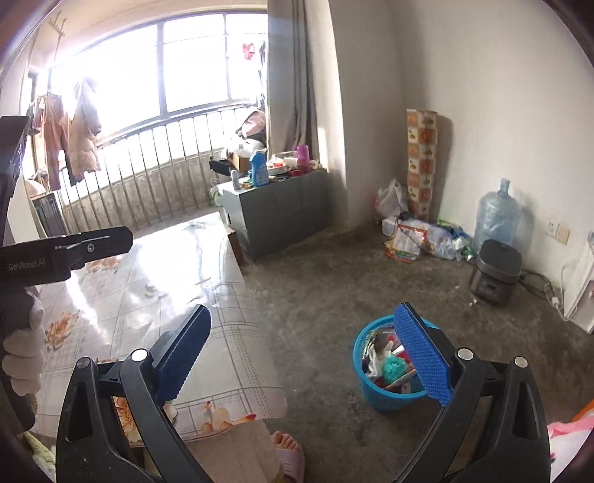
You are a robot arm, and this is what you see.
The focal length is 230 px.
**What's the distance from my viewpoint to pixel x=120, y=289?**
Measured from the camera, pixel x=120, y=289 is 0.38 meters away.

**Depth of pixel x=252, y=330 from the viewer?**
The z-distance from the camera to pixel x=252, y=330 is 0.31 meters.

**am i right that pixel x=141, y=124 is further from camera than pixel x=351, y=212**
Yes

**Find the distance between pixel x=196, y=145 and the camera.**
The depth of pixel x=196, y=145 is 2.05 meters.

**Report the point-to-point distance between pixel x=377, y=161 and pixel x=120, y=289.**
The 3D distance between pixel x=377, y=161 and pixel x=120, y=289 comes to 1.50 meters.

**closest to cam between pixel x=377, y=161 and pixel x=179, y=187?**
Checking pixel x=377, y=161 against pixel x=179, y=187, the one with less depth is pixel x=377, y=161.

